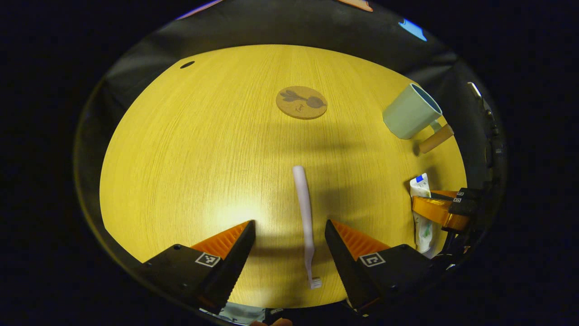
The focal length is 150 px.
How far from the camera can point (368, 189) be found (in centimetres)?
17.4

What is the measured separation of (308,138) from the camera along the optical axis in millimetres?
192

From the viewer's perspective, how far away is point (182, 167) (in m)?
0.16

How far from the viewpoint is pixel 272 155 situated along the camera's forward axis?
17.7 centimetres

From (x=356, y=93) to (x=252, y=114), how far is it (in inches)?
8.85

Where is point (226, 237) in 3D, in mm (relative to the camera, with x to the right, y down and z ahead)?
(-56, 74, 106)

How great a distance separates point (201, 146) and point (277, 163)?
108mm

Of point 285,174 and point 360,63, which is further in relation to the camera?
point 360,63

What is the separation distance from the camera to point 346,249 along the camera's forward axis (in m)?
0.09

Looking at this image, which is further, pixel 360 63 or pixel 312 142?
pixel 360 63

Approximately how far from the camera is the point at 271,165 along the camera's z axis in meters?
0.17

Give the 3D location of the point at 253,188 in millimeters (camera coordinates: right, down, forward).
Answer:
(-41, 30, 160)

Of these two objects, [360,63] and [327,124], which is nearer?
[327,124]

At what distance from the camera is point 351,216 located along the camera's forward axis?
15.8 centimetres

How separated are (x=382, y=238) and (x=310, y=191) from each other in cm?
13.7

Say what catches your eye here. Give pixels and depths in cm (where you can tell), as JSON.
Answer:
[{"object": "cup", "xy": [409, 117]}, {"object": "yellow desktop", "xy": [203, 149], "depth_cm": 16.9}, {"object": "round cork coaster", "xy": [301, 102], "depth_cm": 21.2}, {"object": "tube", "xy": [424, 232]}, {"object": "pale pink toothbrush", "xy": [303, 212], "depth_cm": 15.1}]

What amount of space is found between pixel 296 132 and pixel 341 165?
7.8 cm

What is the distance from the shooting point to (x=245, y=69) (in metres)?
0.24
